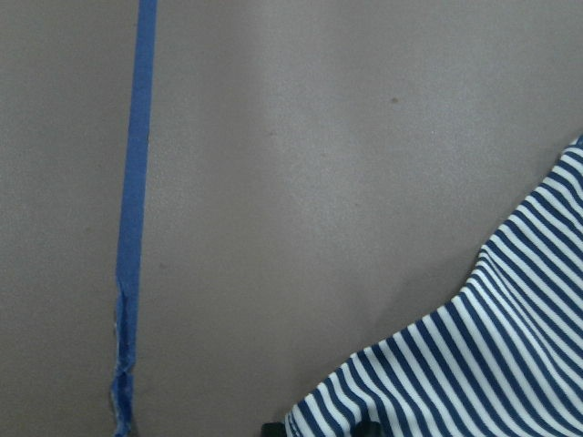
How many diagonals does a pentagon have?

Five diagonals

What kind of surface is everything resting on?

A plain, greyish-brown flat surface

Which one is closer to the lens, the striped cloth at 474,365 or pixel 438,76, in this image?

striped cloth at 474,365

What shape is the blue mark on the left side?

It is a long, narrow strip that is nearly straight.

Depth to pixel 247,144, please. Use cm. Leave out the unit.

19.7

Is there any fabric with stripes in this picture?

Yes, there is.

